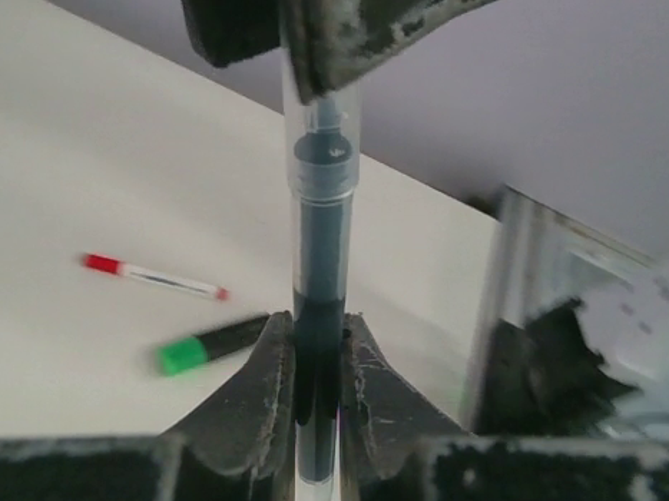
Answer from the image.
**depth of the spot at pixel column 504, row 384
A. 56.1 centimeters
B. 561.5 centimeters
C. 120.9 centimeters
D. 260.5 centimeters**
A.

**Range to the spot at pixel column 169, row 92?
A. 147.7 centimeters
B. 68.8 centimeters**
B.

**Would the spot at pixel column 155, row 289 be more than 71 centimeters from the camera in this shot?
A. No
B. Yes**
A.

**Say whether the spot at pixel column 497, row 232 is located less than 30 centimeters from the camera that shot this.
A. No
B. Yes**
A.

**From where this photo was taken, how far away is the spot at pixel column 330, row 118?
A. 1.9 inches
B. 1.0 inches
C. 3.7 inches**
C.

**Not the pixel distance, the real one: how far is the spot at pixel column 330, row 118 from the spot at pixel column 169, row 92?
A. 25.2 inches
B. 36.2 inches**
A.

